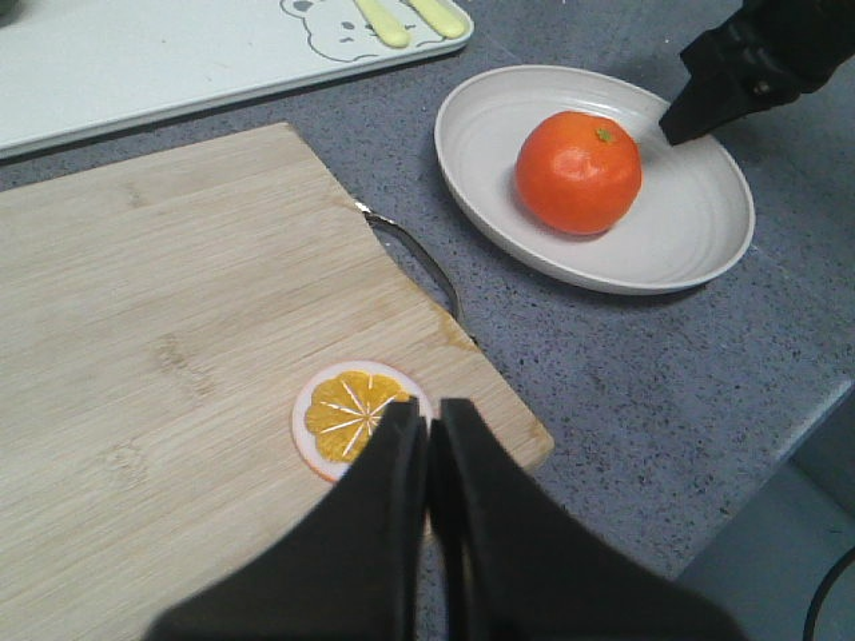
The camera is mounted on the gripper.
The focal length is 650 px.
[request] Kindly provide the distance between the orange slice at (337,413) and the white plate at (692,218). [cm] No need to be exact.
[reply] They're about 27cm apart.
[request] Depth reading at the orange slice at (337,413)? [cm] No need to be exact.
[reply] I'd estimate 27cm.
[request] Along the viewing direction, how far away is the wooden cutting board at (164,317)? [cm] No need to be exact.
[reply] Looks like 29cm.
